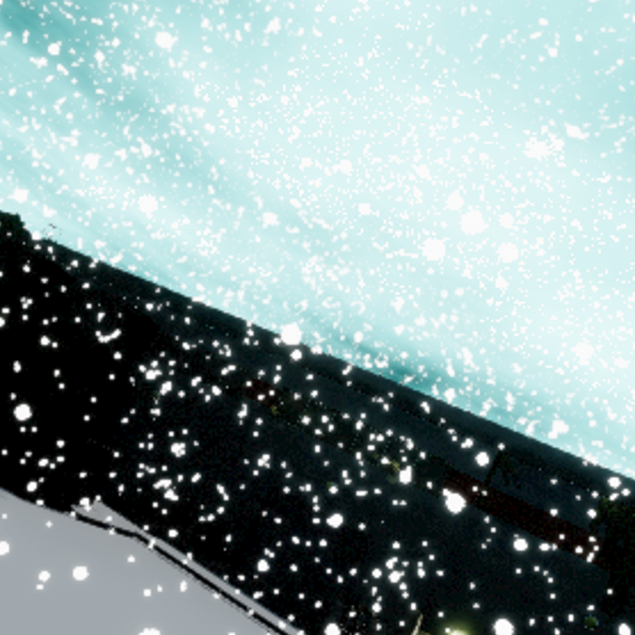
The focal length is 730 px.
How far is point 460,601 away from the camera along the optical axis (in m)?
28.0

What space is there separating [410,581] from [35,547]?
14.8 m

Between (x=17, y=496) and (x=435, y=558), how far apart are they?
15.8m

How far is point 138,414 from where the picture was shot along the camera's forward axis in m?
38.1

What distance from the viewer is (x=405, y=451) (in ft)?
104

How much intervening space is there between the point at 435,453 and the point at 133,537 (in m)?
13.2

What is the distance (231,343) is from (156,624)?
19007 mm

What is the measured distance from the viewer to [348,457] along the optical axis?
32282 millimetres

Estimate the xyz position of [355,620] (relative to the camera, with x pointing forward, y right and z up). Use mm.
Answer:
(26550, 1382, -10847)

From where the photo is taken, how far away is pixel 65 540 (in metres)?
23.7

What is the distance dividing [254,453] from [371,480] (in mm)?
5889

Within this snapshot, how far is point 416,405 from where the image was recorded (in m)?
31.9

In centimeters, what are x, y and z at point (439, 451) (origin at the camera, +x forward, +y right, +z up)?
(3088, 518, -562)

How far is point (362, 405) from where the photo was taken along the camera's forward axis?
33.1 metres

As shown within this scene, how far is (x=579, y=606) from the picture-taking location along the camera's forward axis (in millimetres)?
26471

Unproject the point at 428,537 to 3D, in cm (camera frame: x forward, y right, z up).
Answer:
(2951, 447, -883)

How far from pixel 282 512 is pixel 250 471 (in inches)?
96.7

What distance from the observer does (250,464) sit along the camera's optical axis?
34.0 metres
